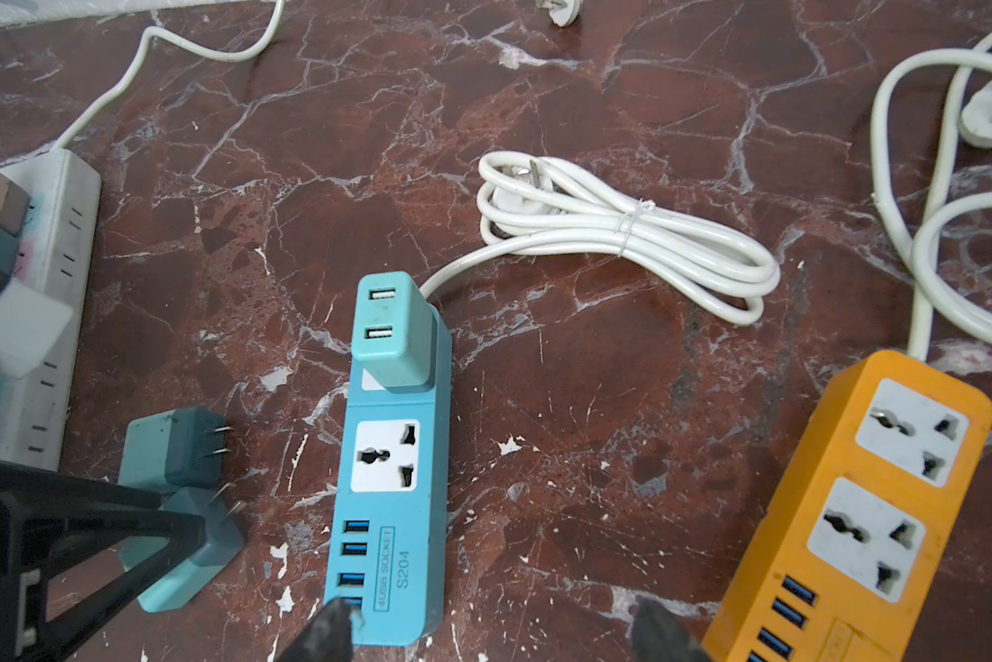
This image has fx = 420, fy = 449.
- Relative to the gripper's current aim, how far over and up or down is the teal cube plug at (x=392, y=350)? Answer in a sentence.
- Centering the claw on the teal cube plug at (x=392, y=350) means moving it 0.043m left and 0.017m up.
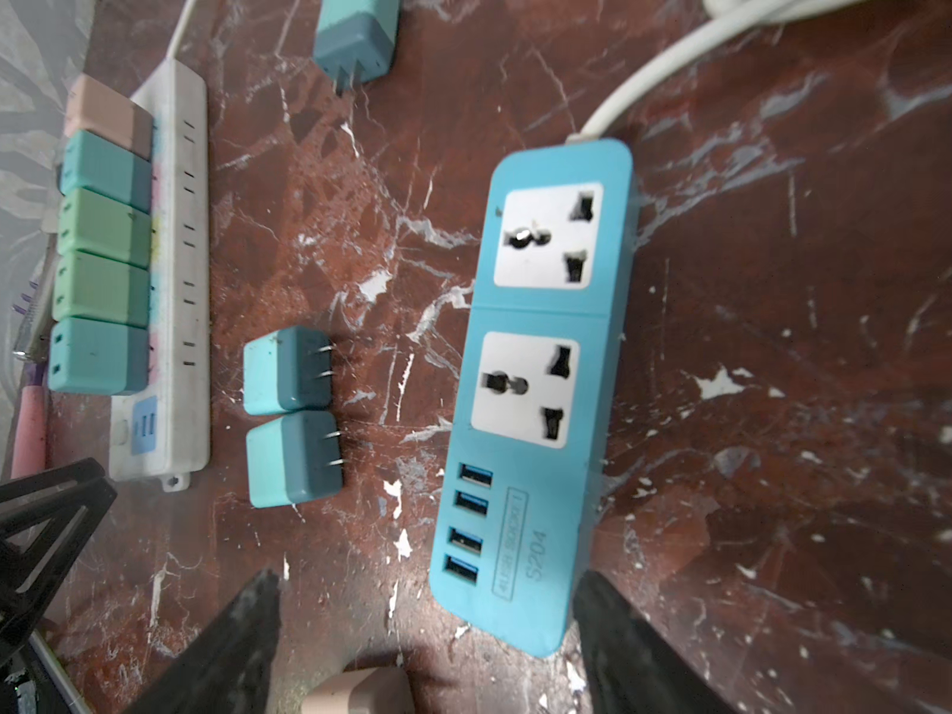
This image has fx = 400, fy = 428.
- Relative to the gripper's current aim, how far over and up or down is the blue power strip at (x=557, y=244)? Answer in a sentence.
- Centering the claw on the blue power strip at (x=557, y=244) means moving it 0.046m right and 0.059m up.
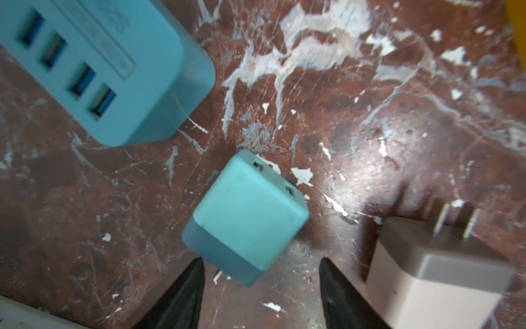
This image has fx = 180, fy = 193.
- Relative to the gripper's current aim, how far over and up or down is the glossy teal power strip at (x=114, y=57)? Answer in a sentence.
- Centering the claw on the glossy teal power strip at (x=114, y=57) means moving it 0.051m left and 0.090m up.
